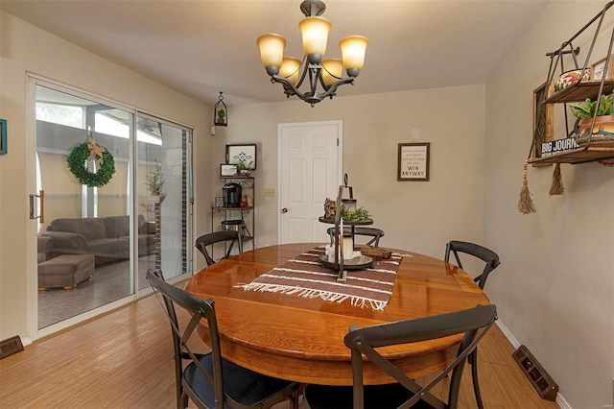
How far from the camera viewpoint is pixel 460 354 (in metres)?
0.88

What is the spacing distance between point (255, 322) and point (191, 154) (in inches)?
140

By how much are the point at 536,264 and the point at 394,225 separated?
5.70ft

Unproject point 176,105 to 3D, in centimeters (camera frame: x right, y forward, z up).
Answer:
(-164, 376, 124)

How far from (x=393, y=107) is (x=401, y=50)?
1.10m

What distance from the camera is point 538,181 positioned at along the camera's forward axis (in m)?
2.07

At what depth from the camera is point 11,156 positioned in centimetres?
220

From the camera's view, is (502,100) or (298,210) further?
(298,210)

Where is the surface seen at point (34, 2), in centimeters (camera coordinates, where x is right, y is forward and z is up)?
(-182, 201, 135)

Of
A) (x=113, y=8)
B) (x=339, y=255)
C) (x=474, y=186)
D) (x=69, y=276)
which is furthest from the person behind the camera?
(x=474, y=186)

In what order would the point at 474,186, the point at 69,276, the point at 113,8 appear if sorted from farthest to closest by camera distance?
the point at 474,186 → the point at 69,276 → the point at 113,8

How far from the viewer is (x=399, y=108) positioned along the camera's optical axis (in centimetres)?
368

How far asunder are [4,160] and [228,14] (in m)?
1.92

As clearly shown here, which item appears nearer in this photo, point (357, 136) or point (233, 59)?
point (233, 59)

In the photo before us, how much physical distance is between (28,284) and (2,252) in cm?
32

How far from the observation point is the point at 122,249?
125 inches

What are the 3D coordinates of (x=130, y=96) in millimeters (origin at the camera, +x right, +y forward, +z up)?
(-1833, 3133, 1124)

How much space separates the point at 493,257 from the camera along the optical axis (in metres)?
1.65

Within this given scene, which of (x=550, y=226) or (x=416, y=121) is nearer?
(x=550, y=226)

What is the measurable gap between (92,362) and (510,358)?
2.95 m

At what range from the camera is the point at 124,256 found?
3.20 m

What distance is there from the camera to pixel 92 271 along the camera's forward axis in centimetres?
291

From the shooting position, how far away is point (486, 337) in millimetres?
2508
